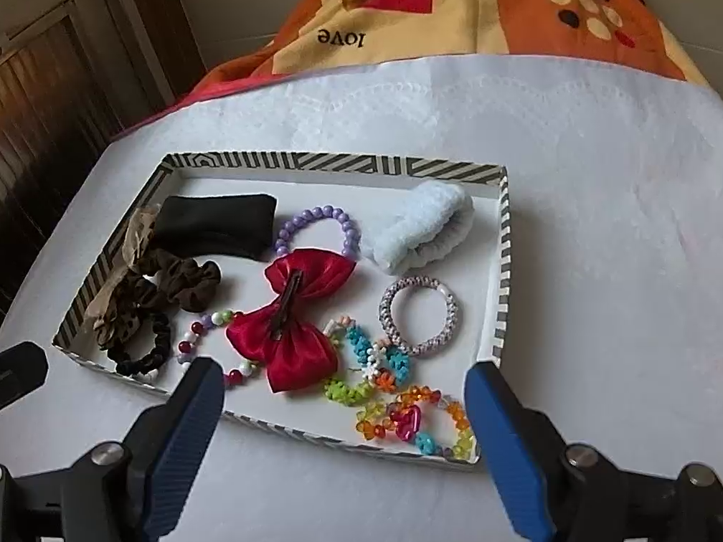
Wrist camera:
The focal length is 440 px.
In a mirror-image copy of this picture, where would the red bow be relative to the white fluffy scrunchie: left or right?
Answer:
Right
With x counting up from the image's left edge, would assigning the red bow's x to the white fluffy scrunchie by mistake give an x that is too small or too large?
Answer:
Too small
